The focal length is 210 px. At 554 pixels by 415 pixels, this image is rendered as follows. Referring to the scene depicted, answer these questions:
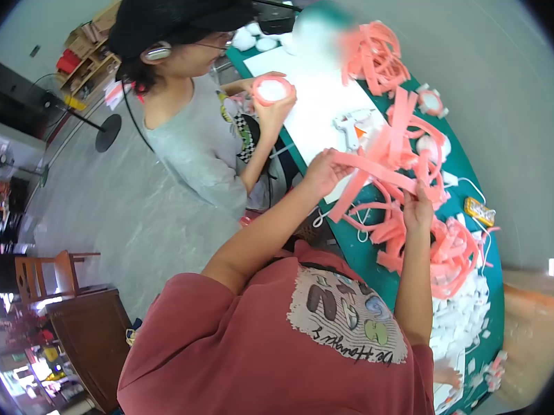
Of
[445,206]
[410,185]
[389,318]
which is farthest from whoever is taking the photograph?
[445,206]

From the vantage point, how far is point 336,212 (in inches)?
21.61

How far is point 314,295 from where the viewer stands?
220mm

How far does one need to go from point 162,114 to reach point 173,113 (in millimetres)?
20

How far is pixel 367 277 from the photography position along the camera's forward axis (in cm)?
52.5

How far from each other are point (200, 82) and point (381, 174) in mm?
444

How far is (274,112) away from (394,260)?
47.2cm

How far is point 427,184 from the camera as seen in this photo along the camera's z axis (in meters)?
0.45

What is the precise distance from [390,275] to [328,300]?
39.9cm

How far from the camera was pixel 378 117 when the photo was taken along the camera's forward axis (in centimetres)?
56.8

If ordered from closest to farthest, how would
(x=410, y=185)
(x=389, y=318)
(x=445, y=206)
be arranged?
1. (x=389, y=318)
2. (x=410, y=185)
3. (x=445, y=206)

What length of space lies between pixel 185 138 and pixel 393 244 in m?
0.54

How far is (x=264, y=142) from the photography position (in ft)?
1.59

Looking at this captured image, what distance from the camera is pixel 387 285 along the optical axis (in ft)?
1.67

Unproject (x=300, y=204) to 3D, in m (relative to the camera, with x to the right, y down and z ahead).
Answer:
(0.041, -0.006, 0.375)

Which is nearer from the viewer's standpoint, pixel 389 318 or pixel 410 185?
pixel 389 318

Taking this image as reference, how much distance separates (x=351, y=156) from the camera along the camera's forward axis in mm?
429

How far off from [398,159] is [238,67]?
63.1cm

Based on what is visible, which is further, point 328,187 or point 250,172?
point 250,172

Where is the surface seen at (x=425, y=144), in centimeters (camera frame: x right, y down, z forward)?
(45.8, -19.5, 51.4)

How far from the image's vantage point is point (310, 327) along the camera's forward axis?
0.18m

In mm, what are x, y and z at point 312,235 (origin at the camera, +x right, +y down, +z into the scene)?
(208, 163, 1235)
